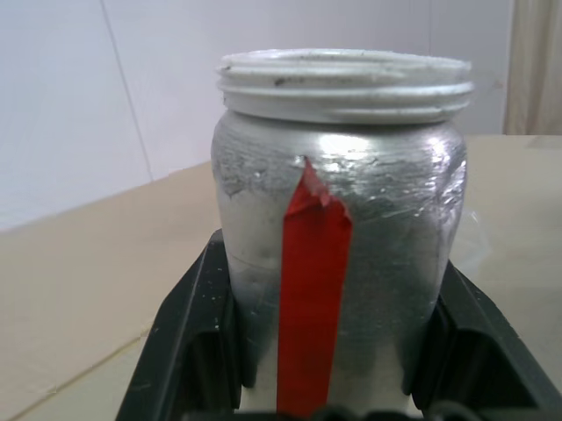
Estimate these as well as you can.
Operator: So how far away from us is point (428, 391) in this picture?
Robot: I'd say 64 mm.
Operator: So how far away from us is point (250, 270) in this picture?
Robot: I'd say 59 mm.
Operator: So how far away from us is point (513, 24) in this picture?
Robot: I'd say 812 mm.
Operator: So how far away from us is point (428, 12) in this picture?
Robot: I'd say 818 mm.
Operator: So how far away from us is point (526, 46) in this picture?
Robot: I'd say 828 mm.
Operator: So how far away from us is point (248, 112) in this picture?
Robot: I'd say 58 mm.
